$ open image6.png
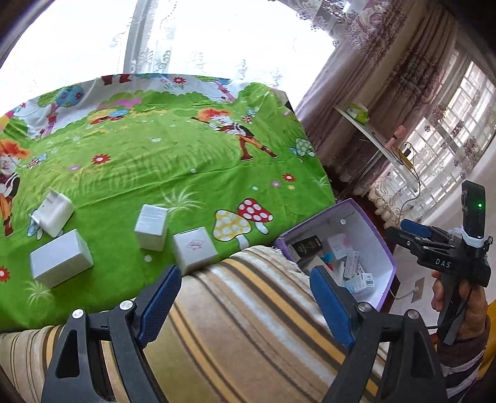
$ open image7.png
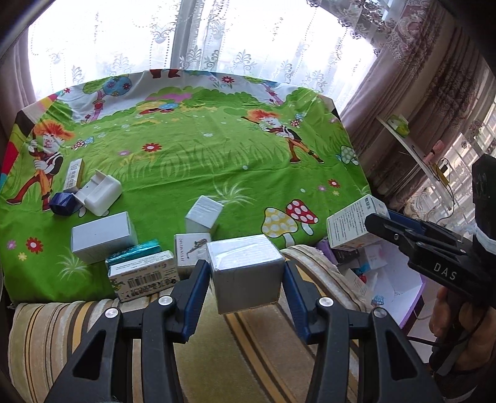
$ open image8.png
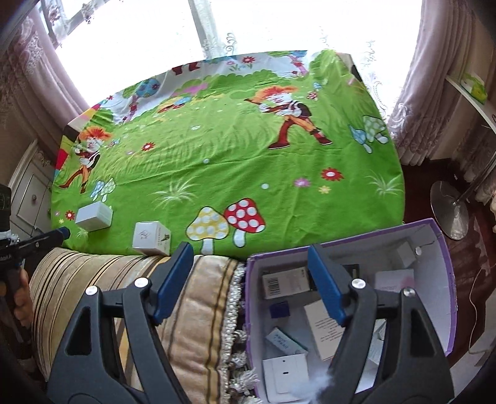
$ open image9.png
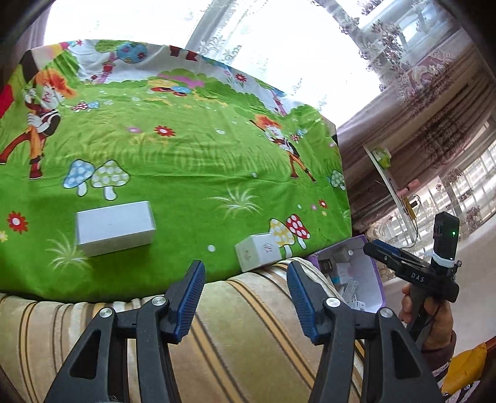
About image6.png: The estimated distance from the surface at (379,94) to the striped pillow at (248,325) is 177.8 centimetres.
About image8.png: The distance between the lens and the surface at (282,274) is 27.2 centimetres.
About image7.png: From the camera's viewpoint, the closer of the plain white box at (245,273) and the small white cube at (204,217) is the plain white box.
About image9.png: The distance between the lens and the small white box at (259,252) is 23.3 centimetres.
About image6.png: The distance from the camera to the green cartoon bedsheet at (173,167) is 32.5 centimetres.
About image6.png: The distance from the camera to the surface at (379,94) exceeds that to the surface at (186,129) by 62.5 centimetres.
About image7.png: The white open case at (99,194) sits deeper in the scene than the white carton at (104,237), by 4.5 centimetres.
